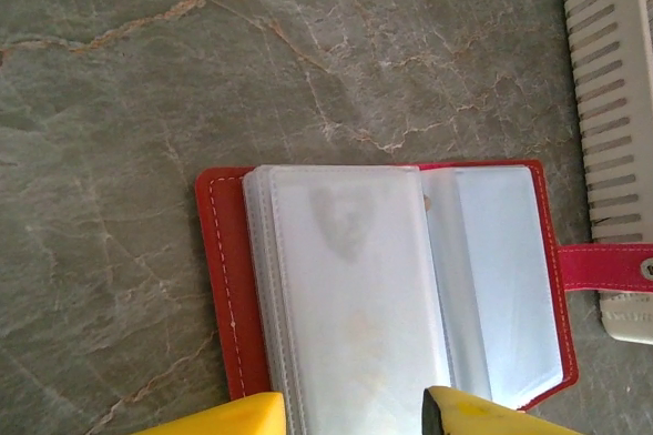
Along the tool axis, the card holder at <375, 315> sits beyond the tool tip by 3.9 centimetres.
